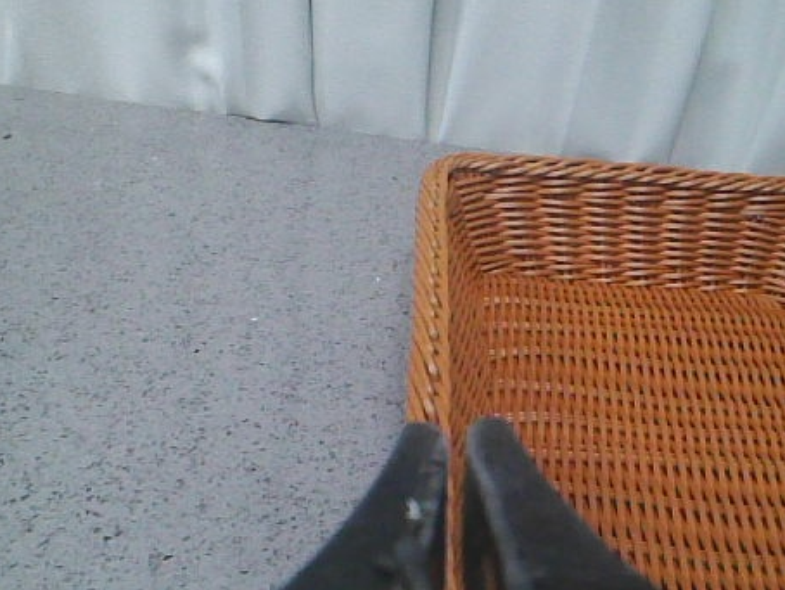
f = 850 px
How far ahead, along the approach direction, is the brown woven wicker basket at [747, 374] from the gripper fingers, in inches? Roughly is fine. The brown woven wicker basket at [747, 374]: 10 in.
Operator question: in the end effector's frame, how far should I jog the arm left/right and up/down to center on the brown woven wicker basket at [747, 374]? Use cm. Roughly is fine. It's 14 cm right and 11 cm down.
